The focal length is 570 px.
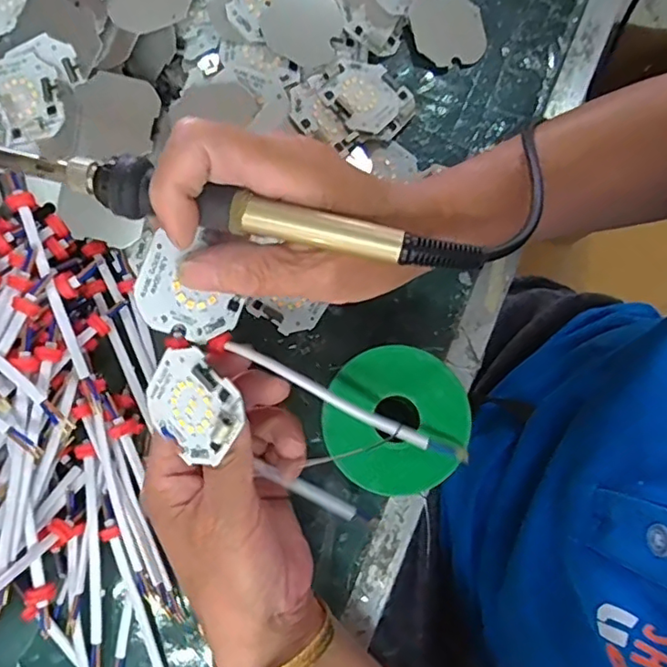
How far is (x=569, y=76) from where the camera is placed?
14.27 inches

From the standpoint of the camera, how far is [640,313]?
18.66 inches

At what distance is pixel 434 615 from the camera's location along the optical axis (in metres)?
0.448

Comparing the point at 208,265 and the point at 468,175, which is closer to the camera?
the point at 208,265

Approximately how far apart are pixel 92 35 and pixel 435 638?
1.548ft

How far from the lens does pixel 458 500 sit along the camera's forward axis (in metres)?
0.434

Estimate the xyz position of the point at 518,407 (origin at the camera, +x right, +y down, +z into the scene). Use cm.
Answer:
(13.1, 5.2, 40.6)

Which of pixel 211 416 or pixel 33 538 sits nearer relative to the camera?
pixel 211 416

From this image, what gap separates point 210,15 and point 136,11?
41 millimetres

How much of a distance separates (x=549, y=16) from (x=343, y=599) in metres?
0.380

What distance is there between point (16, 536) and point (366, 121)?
0.958 feet

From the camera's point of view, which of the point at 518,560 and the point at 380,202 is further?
the point at 518,560

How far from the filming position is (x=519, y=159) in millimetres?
266

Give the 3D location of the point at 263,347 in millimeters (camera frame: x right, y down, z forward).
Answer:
(-41, 8, 335)

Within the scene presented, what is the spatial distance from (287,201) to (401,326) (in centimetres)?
14.7

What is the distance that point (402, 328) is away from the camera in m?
0.342

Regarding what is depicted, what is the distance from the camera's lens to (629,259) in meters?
0.570

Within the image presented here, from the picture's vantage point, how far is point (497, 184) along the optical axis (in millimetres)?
263

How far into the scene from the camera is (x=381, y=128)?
0.346 meters

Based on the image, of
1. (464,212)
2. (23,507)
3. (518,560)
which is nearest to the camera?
(464,212)

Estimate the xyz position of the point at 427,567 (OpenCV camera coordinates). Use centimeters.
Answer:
(7.4, 18.3, 44.9)

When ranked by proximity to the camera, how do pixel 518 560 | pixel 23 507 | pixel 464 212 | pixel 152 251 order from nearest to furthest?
pixel 152 251
pixel 464 212
pixel 23 507
pixel 518 560
